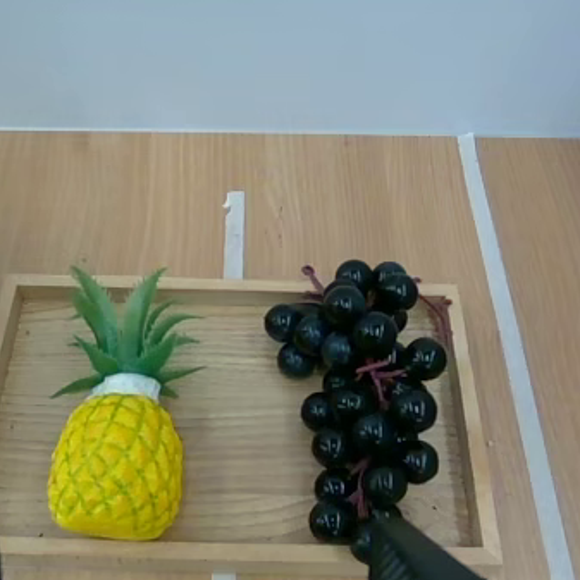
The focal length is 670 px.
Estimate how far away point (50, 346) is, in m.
0.376
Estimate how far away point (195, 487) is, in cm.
33.5
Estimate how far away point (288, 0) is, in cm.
39.2
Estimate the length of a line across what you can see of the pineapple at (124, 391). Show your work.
Real size: about 12.5 cm
Endpoints: (105, 536), (140, 283)
Apparent size = sqrt((140 - 105)^2 + (536 - 283)^2) = 255 px
